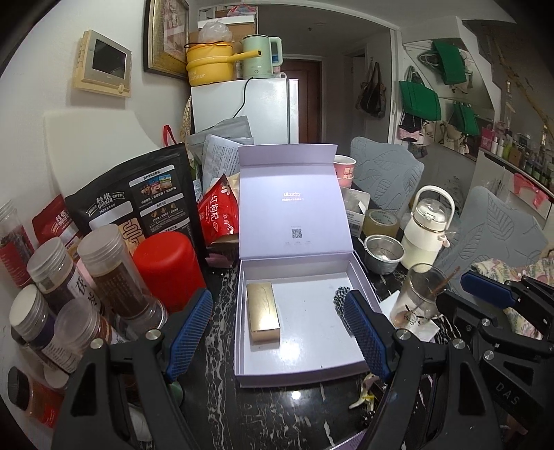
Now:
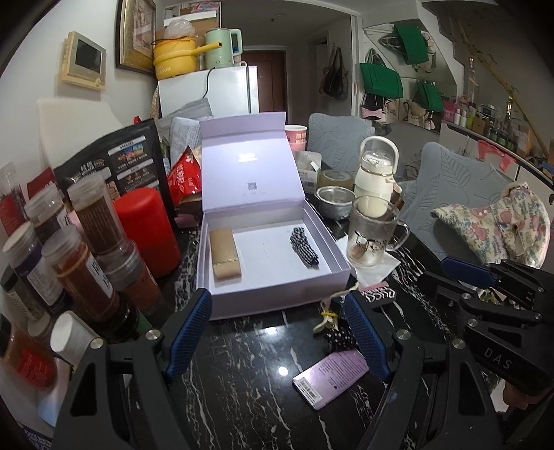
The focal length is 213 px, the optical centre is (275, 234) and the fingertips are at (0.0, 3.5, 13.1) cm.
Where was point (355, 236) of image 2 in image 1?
[401, 301]
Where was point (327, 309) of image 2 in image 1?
[366, 390]
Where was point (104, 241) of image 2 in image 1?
[127, 309]
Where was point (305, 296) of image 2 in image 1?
[345, 369]
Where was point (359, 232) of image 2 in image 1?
[406, 298]
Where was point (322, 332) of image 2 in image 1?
[358, 408]
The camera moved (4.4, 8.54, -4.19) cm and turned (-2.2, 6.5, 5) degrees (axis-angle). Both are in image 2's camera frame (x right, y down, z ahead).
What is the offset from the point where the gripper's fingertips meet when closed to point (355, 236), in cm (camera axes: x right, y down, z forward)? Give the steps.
In image 1: (401, 301)
Lens distortion: too large to triangulate
Estimated depth ≈ 33.7 cm
Right of the camera ≈ 13.2 cm
Down from the camera ≈ 0.4 cm
Offset = (right, down, depth) − fingertips = (13.2, 0.4, 33.7) − (0.0, 3.5, 13.1) = (13.2, -3.1, 20.6) cm
Between the fingers? no
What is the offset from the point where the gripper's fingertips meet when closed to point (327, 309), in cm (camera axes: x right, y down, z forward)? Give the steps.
In image 1: (366, 390)
Lens distortion: too large to triangulate
Estimated depth ≈ 26.6 cm
Right of the camera ≈ 6.8 cm
Down from the camera ≈ 10.0 cm
Offset = (right, down, depth) − fingertips = (6.8, 10.0, 26.6) − (0.0, 3.5, 13.1) = (6.8, 6.5, 13.5) cm
Between the fingers? no
